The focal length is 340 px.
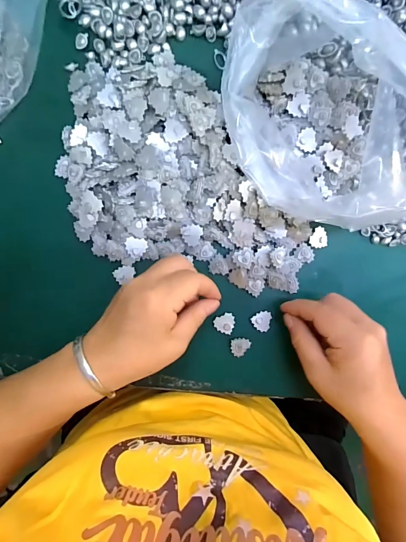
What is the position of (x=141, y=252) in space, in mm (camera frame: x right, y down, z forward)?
(-56, -16, 323)

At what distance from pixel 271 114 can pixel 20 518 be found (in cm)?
33.7

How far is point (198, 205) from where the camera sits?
0.997ft

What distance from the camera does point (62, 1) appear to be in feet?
1.02

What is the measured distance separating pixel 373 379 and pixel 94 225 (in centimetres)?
26.9

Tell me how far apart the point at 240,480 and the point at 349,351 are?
12.3 centimetres

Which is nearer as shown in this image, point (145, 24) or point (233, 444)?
point (233, 444)

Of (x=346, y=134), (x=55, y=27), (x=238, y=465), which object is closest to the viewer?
(x=238, y=465)

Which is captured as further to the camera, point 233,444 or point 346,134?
point 346,134

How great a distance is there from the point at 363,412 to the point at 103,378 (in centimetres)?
20.2

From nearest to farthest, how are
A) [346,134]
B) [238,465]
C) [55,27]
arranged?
[238,465]
[346,134]
[55,27]

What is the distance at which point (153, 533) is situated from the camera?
0.650 ft

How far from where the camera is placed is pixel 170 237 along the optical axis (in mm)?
326

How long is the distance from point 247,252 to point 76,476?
218 mm

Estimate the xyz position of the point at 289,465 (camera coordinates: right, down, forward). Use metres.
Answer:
(0.067, 0.150, 0.253)

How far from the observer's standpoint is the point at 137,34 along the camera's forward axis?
0.32 meters

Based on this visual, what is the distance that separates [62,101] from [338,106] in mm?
240

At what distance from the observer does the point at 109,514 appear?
0.20 metres

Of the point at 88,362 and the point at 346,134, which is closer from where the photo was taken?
the point at 88,362

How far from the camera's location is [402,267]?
0.33 meters

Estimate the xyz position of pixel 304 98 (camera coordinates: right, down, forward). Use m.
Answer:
(0.087, -0.146, 0.299)

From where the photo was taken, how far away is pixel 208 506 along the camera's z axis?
217mm

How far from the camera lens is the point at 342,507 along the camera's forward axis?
237 millimetres
